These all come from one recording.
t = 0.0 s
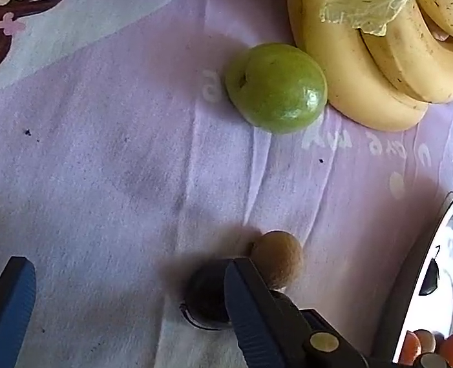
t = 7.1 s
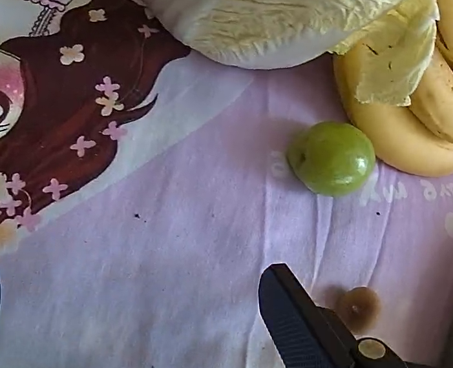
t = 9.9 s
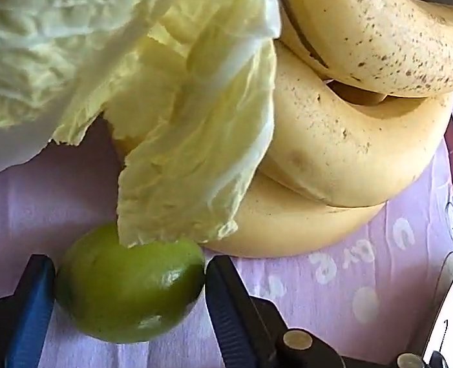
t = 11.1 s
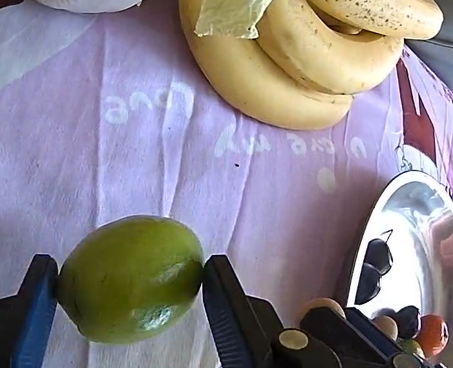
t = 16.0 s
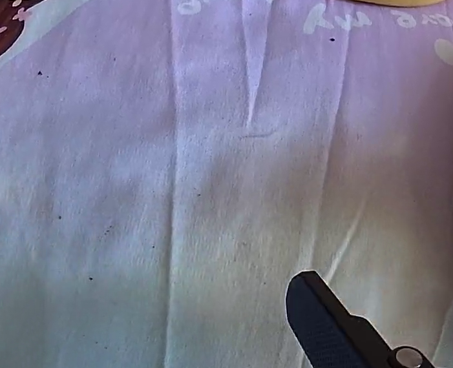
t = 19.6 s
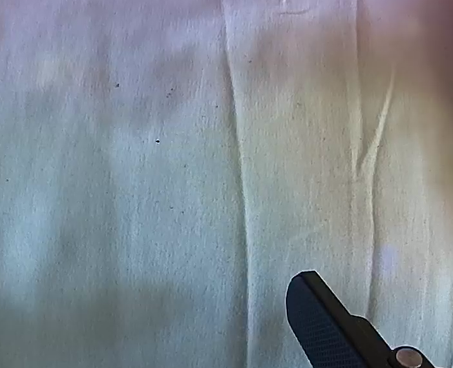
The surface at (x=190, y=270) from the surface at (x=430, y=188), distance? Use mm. 114 millimetres
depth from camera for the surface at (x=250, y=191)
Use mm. 150 millimetres
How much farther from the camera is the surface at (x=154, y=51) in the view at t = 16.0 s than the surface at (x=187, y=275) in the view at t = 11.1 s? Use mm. 60 millimetres
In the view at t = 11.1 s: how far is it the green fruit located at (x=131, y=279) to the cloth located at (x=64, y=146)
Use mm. 87 millimetres
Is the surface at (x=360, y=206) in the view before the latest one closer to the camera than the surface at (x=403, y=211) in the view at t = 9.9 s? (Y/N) Y
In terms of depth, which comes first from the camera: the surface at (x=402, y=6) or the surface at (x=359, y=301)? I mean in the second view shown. the surface at (x=402, y=6)
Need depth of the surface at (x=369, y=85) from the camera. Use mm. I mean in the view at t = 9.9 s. 117 millimetres
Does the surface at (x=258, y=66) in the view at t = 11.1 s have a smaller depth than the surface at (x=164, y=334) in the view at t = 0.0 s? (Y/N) N
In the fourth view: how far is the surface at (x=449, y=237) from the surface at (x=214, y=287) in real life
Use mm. 324 millimetres
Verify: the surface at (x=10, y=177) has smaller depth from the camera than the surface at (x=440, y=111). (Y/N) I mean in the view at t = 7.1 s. Y
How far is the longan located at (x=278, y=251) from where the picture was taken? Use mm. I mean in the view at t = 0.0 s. 166 millimetres
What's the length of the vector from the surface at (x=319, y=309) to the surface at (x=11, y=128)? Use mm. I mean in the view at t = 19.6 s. 128 millimetres
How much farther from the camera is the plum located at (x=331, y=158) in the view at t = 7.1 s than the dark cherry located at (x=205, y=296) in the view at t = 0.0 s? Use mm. 45 millimetres
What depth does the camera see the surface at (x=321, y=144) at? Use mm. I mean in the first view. 212 millimetres
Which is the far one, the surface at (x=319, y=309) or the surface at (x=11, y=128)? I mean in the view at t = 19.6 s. the surface at (x=11, y=128)
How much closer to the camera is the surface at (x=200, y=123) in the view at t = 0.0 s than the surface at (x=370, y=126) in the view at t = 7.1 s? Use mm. 59 millimetres
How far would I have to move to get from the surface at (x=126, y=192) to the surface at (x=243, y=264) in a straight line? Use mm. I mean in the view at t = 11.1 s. 76 millimetres
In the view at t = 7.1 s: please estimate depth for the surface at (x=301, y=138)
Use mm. 205 millimetres
